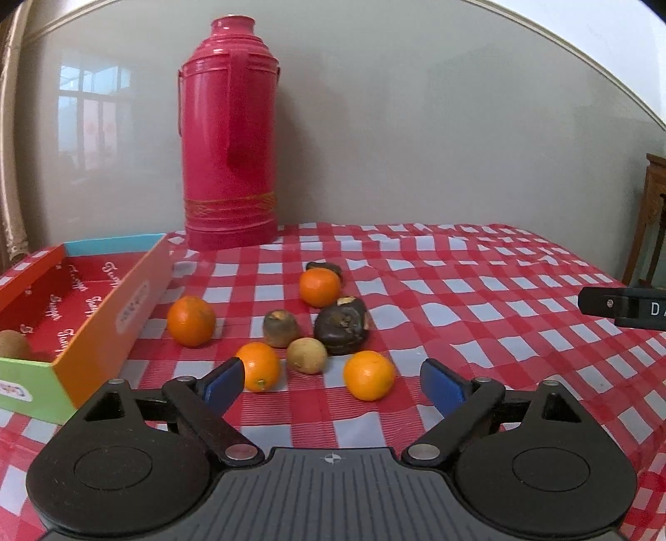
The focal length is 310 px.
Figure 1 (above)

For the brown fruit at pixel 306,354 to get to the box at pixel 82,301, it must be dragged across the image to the left.
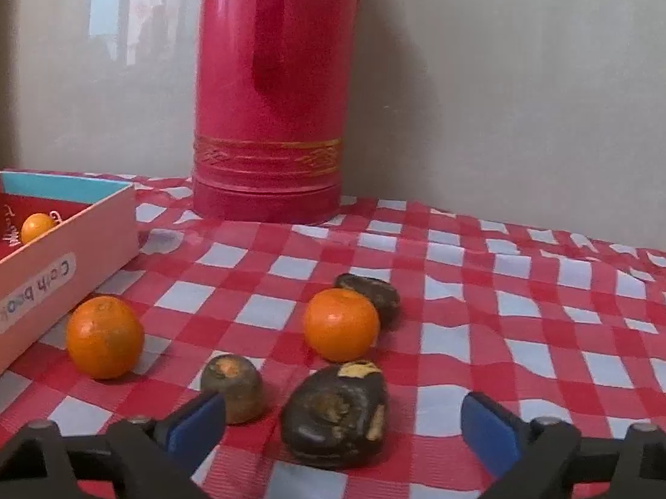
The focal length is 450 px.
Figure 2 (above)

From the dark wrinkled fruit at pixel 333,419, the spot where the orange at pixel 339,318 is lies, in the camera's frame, 0.2cm to the right, 3.7cm up and 5.2cm forward.
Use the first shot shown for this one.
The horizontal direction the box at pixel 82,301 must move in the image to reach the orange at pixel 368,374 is right.
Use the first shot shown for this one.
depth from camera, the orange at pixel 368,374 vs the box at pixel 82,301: closer
